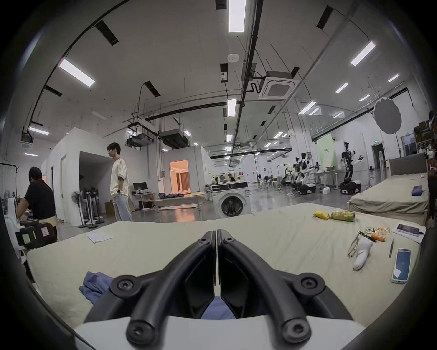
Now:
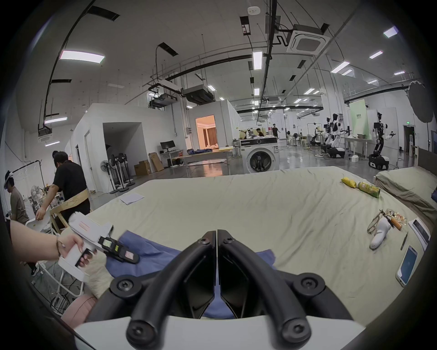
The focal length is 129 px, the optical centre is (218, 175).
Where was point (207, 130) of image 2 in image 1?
[180, 174]
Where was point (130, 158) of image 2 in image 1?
[101, 194]
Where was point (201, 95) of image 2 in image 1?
[176, 139]
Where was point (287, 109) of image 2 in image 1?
[258, 153]
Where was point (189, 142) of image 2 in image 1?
[162, 185]
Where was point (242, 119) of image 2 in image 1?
[214, 164]
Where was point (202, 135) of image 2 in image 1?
[175, 179]
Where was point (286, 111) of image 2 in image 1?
[257, 156]
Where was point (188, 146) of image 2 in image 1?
[161, 190]
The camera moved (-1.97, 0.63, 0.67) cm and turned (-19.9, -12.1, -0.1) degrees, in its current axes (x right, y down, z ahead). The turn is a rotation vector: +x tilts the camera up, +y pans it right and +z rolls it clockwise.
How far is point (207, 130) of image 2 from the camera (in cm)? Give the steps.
In image 1: (180, 174)
Lens distortion: small
With the camera's turn undone = (180, 174) rotated by (19.9, 12.1, 0.1) degrees = (207, 128)
Parallax in y = 128 − 130 = -2 px, too small to triangulate
Estimated depth ≈ 748.9 cm
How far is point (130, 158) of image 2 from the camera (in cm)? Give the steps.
In image 1: (101, 194)
Lens distortion: too large to triangulate
Estimated depth ≈ 535.3 cm
